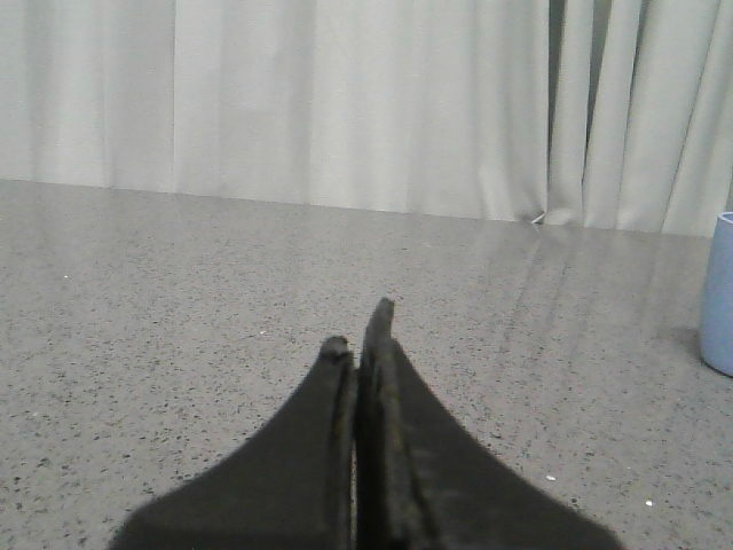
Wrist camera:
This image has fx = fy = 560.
Input: Looking at this photo, what's the depth of the spot at pixel 604,52? Round it.
Output: 75cm, roughly.
Input: Looking at this photo, what's the depth of the spot at pixel 132,156? Round it.
Output: 76cm, roughly.
Input: Looking at this photo, what's the depth of the spot at pixel 424,434? Round it.
Output: 8cm, roughly.
Input: Looking at this photo, what's the depth of the spot at pixel 79,482? Round it.
Output: 24cm, roughly.
Input: Looking at this photo, what's the depth of the spot at pixel 488,419? Round it.
Output: 31cm, roughly.
Input: Looking at this photo, what's the depth of the spot at pixel 259,445? Round it.
Output: 8cm, roughly.
